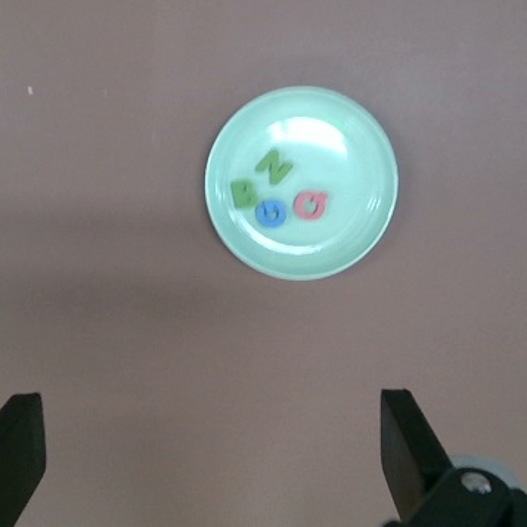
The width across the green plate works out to 20.2 cm.
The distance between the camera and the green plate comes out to 60.8 cm.
